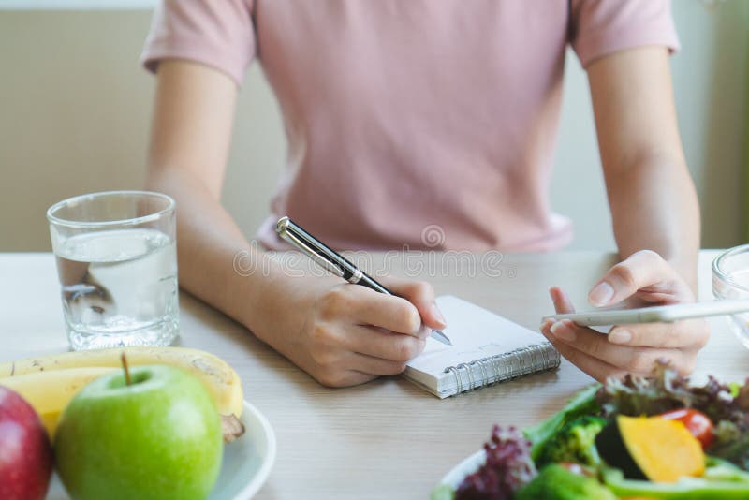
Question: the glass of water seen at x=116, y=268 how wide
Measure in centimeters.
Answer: 7.3

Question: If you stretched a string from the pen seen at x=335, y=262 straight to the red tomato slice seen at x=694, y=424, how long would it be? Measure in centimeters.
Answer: 25.7

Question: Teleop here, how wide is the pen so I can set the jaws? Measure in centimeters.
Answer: 1.1

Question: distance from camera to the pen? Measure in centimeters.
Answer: 74.9

